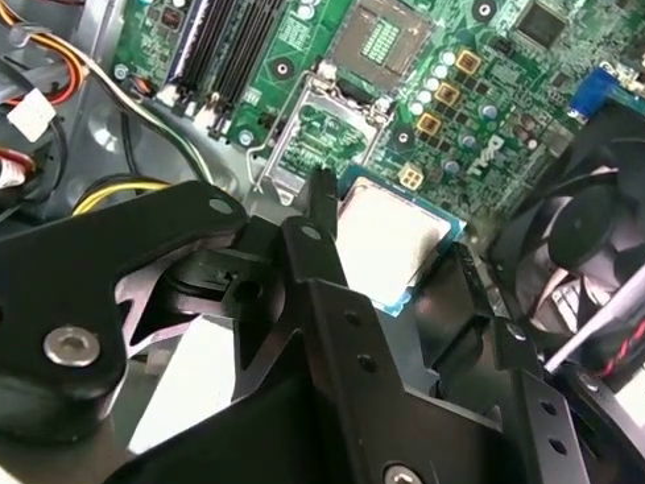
**Question:** At what distance from the camera does the spot at pixel (108, 369) appear?
(1) 10.1cm (2) 15.5cm (3) 23.9cm (4) 6.5cm
**Answer:** 4

**Question:** What's the z-distance of the spot at pixel (466, 77) from the camera?
(1) 27.6cm (2) 60.4cm (3) 18.7cm (4) 40.8cm
**Answer:** 1

**Question:** Along the viewing direction, how far away is the spot at pixel (239, 314)?
(1) 7.0cm (2) 11.1cm
**Answer:** 2

**Question:** Determine whether the spot at pixel (82, 162) is positioned farther from the camera than the spot at pixel (566, 416).
(1) Yes (2) No
**Answer:** 1

**Question:** Is the spot at pixel (296, 164) further back in the scene than the spot at pixel (525, 263)?
(1) No (2) Yes
**Answer:** 2

